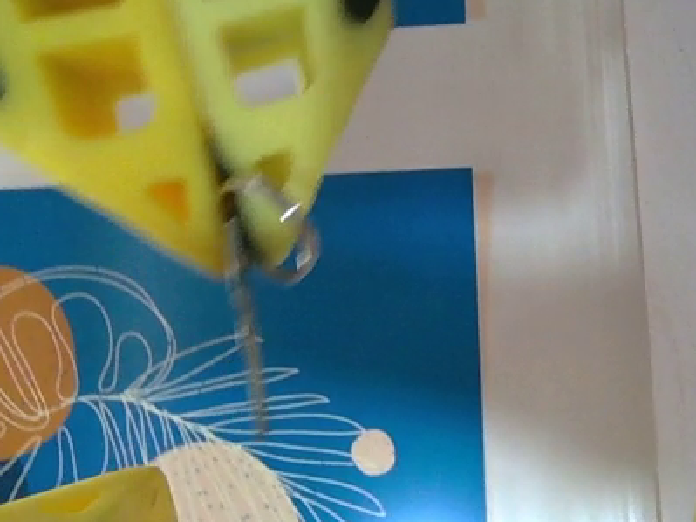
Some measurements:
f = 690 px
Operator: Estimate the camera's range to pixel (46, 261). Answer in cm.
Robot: about 61.0 cm
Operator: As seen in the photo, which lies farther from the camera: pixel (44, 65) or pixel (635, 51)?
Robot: pixel (635, 51)
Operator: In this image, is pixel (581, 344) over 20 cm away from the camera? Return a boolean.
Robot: true
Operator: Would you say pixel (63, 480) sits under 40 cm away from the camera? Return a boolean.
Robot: false
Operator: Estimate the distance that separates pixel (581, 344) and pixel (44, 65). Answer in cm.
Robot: about 51.1 cm
